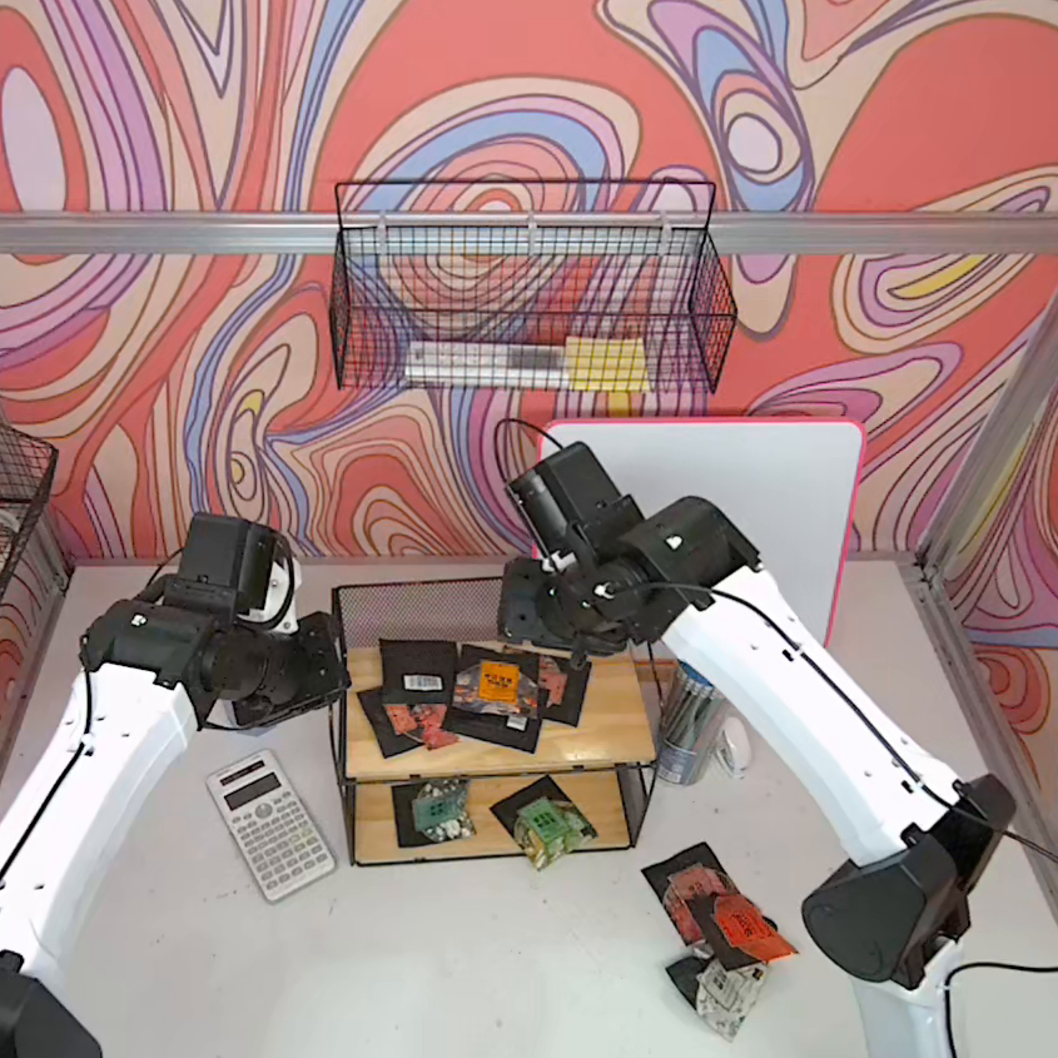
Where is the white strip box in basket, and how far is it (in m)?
(431, 368), 0.836 m
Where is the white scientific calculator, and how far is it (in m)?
(266, 819), 0.971 m
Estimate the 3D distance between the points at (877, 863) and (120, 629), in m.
0.46
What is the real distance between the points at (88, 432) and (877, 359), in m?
0.93
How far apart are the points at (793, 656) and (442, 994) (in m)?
0.52
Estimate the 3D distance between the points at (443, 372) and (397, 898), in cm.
51.8
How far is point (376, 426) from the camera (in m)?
1.11
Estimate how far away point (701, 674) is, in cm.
57.0
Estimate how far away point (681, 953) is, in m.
0.89
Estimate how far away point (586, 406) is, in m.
1.10
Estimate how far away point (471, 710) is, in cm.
85.1
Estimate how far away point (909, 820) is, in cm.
50.0
